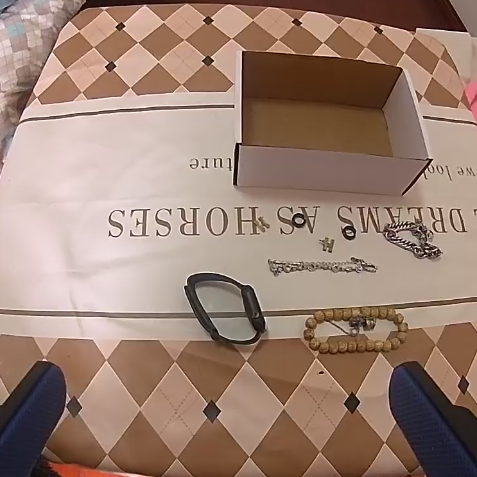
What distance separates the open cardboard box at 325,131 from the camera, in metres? 0.406 m
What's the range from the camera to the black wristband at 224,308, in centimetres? 34.2 cm
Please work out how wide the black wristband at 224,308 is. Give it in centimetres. 5.4 cm
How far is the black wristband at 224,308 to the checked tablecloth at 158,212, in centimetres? 11.2 cm
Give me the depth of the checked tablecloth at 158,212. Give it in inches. 14.7 in
